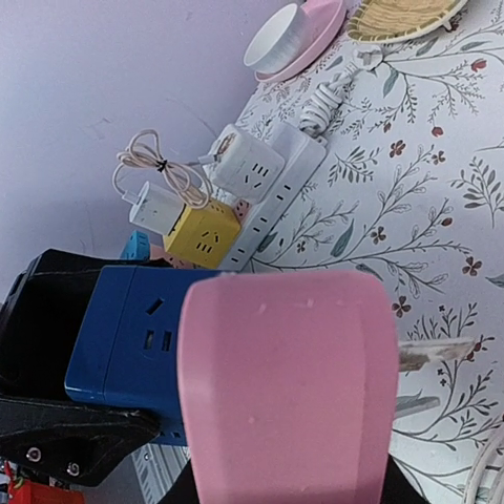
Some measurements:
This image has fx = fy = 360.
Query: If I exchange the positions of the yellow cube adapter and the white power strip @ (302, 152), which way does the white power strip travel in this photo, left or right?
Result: left
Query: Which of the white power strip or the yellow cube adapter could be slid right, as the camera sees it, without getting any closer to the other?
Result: the white power strip
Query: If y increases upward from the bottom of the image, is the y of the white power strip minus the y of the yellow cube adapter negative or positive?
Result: positive
